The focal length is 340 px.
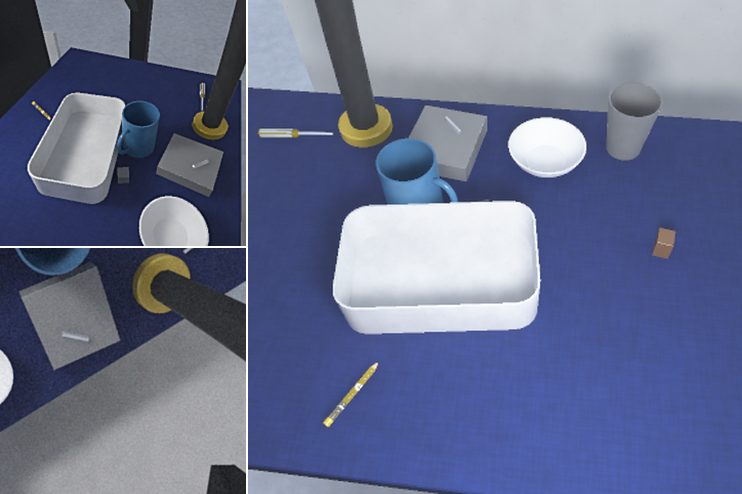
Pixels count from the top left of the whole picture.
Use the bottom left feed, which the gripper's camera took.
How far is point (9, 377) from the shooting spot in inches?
18.81

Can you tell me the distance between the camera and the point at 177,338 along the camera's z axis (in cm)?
98.8

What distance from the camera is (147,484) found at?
0.685m

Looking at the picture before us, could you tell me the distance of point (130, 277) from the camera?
1.681 feet

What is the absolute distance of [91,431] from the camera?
849mm

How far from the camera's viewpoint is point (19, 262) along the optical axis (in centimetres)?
44.0

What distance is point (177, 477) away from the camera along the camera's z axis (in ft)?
2.202
